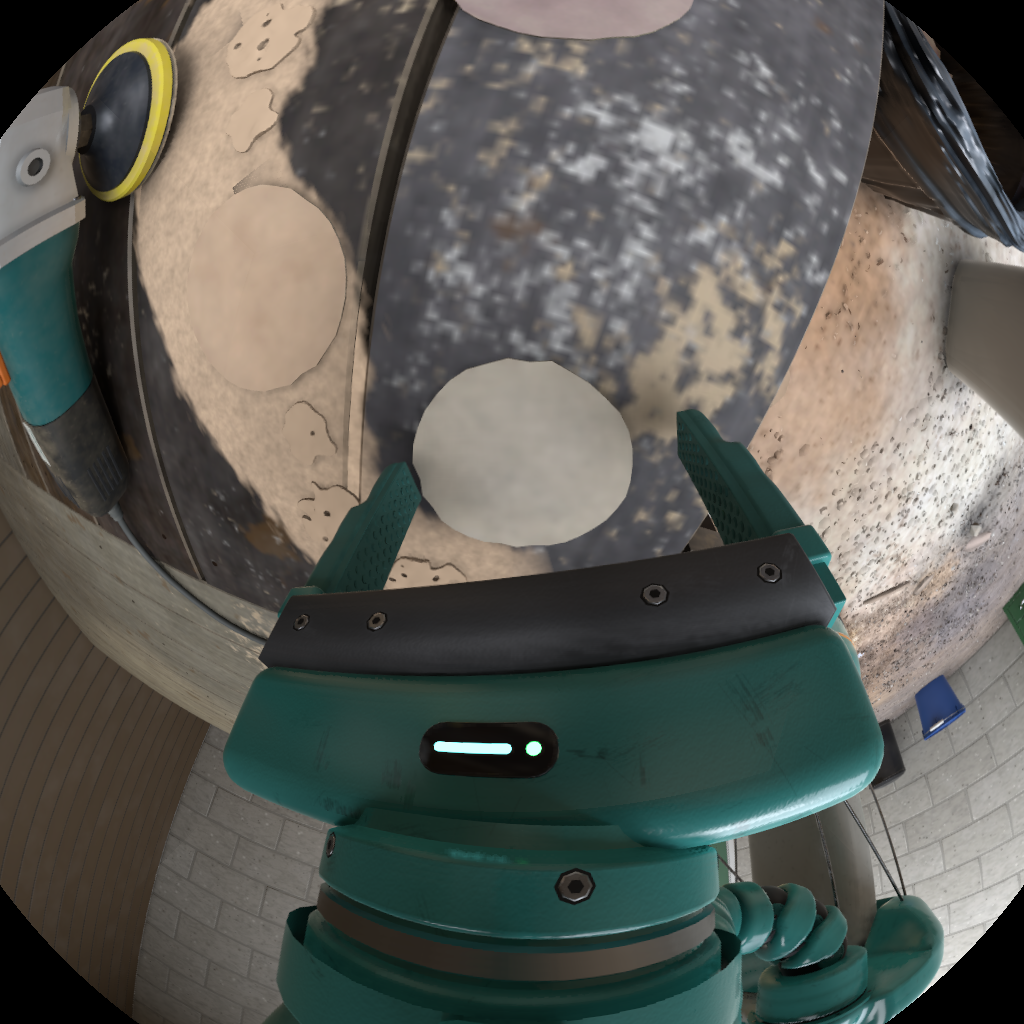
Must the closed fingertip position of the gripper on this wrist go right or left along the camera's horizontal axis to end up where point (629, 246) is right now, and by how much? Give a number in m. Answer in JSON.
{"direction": "right", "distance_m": 0.031}

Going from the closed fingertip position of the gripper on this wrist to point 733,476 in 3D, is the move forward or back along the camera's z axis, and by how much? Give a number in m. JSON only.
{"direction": "back", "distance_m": 0.056}

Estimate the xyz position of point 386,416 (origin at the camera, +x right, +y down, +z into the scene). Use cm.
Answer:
(-5.6, -4.3, 16.2)

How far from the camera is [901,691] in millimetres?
947

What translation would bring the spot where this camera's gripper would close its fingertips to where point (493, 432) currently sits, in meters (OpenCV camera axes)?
(-0.019, -0.012, 0.011)

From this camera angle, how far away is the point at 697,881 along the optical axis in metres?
0.026

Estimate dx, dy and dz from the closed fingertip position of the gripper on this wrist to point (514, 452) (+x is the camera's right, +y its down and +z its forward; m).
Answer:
(-0.010, -0.004, 0.016)

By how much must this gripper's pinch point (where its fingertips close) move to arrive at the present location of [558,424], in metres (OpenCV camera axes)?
(0.008, -0.014, 0.006)

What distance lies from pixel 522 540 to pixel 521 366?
0.091 metres

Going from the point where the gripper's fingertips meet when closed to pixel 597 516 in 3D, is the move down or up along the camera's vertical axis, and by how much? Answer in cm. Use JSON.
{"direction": "down", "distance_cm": 2.5}

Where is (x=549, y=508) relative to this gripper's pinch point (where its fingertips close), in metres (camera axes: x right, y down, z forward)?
(0.007, 0.021, 0.033)

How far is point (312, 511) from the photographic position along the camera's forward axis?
198 millimetres

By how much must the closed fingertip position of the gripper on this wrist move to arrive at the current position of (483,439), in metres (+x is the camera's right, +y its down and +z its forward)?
(-0.024, -0.009, 0.014)

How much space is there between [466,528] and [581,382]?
0.303 ft

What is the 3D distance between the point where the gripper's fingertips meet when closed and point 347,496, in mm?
107

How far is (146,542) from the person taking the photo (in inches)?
9.80

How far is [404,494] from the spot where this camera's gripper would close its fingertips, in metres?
0.057

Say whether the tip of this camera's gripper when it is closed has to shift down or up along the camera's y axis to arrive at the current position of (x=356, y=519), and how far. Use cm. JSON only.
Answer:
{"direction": "down", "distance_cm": 2.5}

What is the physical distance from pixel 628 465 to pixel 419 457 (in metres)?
0.093

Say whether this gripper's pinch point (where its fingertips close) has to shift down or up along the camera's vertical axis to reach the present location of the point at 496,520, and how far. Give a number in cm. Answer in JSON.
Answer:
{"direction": "down", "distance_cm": 2.7}
